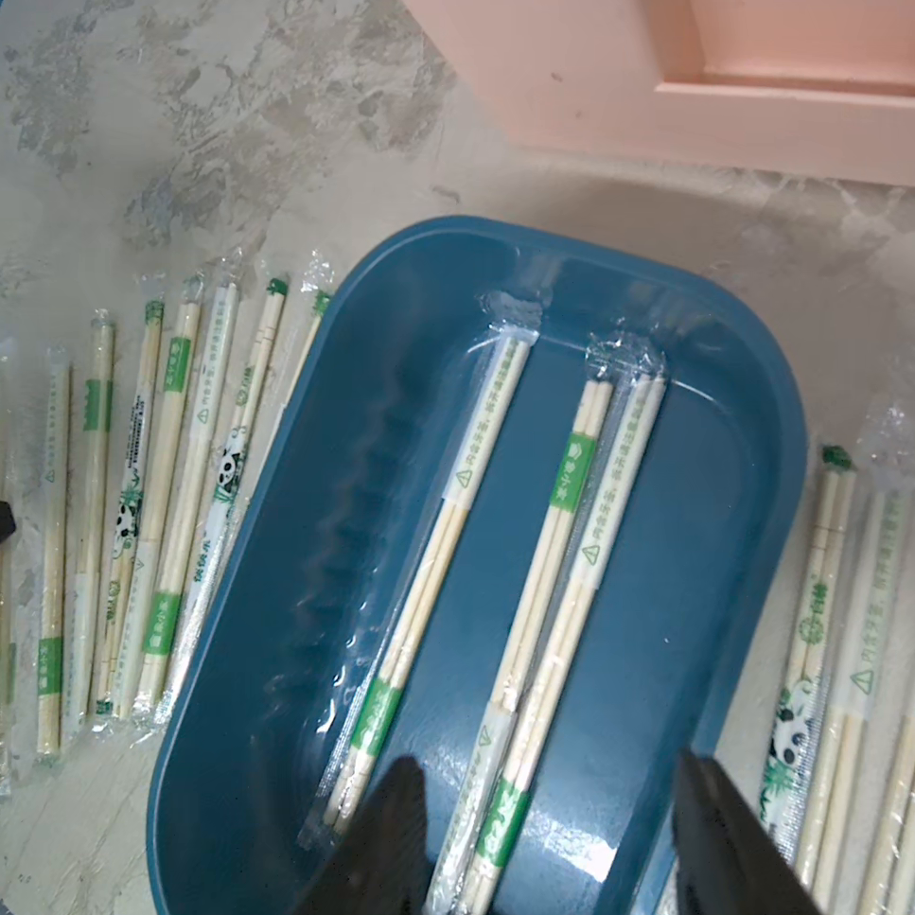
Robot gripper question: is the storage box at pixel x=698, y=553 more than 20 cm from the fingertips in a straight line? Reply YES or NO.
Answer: NO.
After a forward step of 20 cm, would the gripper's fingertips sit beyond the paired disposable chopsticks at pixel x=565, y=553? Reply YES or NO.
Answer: YES.
